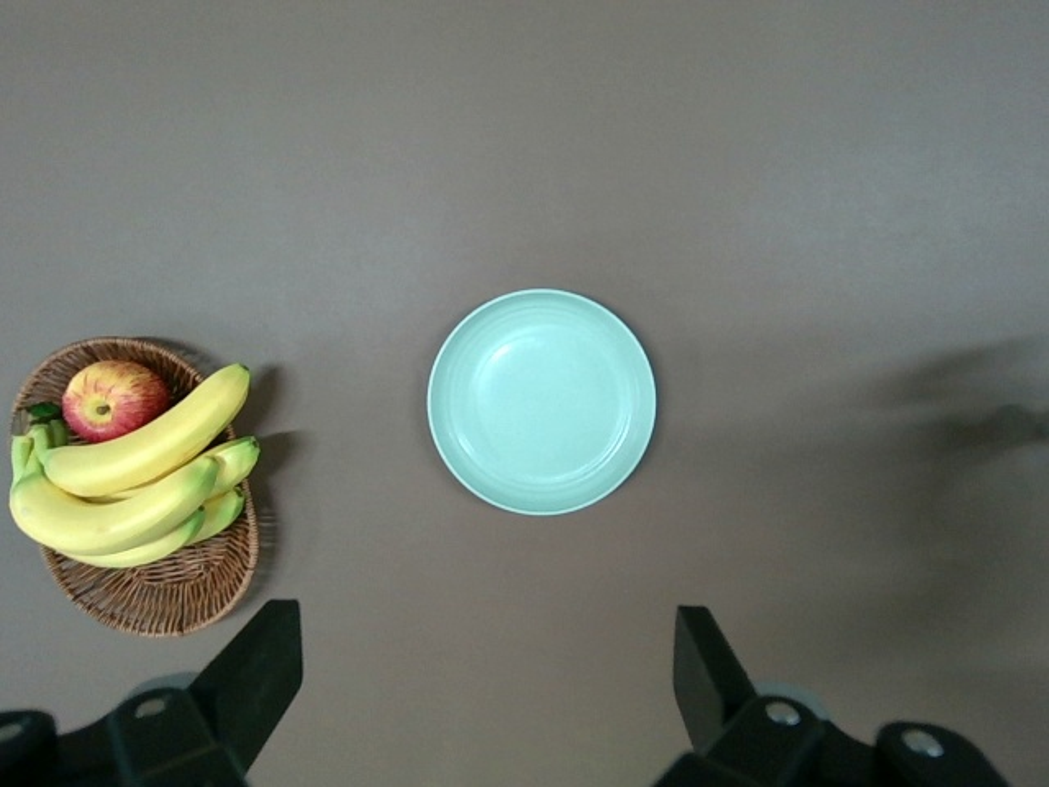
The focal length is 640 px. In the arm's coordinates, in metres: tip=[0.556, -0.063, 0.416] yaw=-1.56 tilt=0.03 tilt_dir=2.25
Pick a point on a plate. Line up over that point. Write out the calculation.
Plate: pixel (541, 397)
Where the gripper would land: (530, 420)
Error right in the image ≈ 0.011 m
Error up in the image ≈ 0.021 m
Image right, in the arm's axes = (cos(yaw), sin(yaw)) = (cos(-1.56), sin(-1.56)) = (0.011, -1.000)
Image up, in the arm's axes = (-sin(yaw), cos(yaw)) = (1.000, 0.011)
Move = error right * image right + error up * image up = 0.011 * (0.011, -1.000) + 0.021 * (1.000, 0.011) = (0.021, -0.011) m
Goal = tip + move = (0.556, -0.063) + (0.021, -0.011) = (0.577, -0.074) m
Distance to move = sqrt(0.021^2 + (-0.011)^2) = 0.024 m
Lined up to begin with (within 0.02 m)? 0.024 >= 0.02, so no
